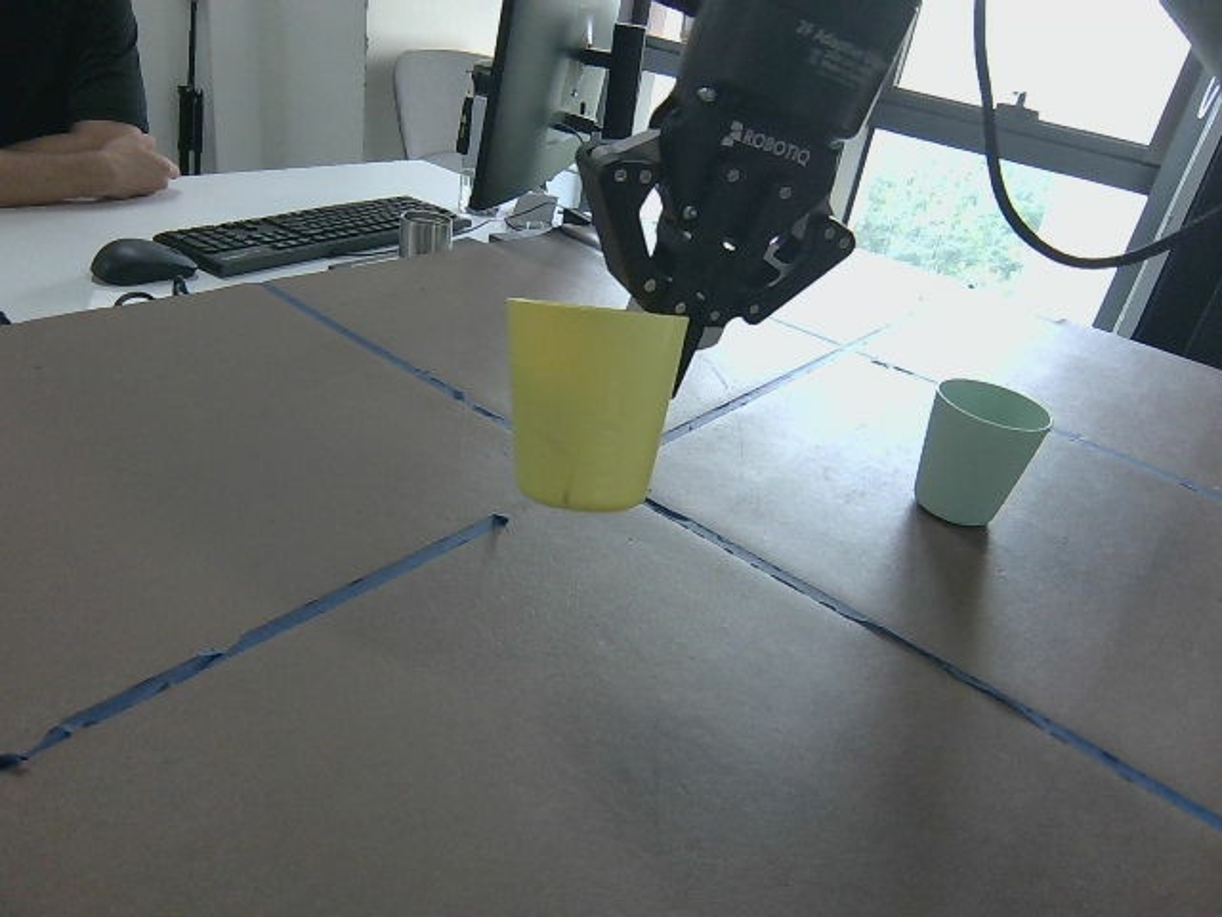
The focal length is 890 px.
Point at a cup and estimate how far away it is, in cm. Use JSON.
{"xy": [986, 430], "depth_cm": 56.1}
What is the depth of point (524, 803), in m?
0.356
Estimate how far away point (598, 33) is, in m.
1.138
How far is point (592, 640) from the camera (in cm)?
44.8
